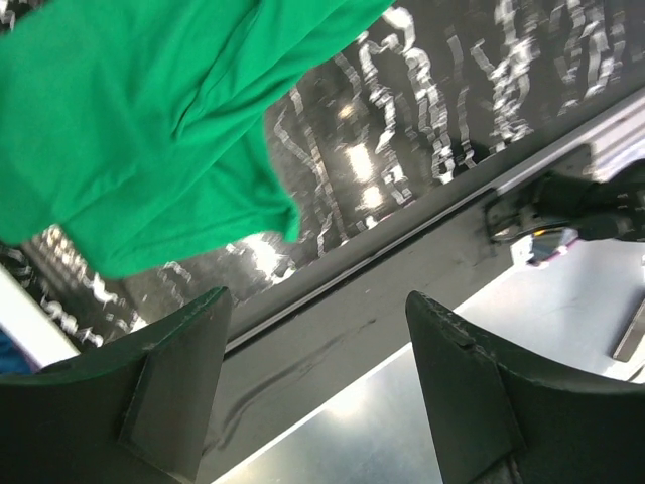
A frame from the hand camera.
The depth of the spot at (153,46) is 261 mm.
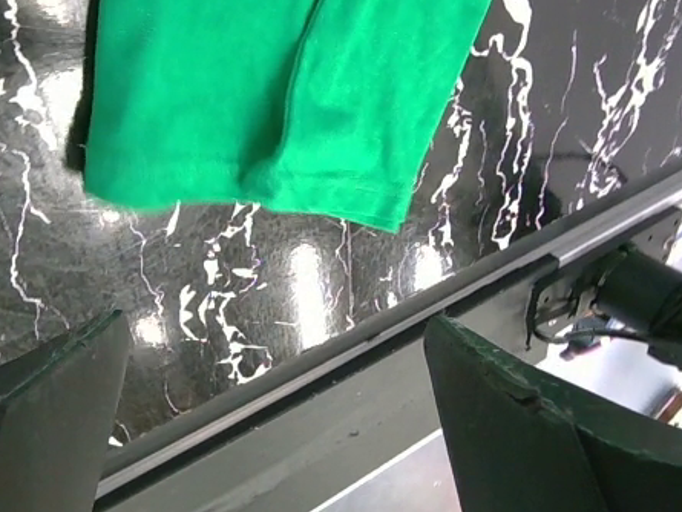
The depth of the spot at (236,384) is 351 mm.
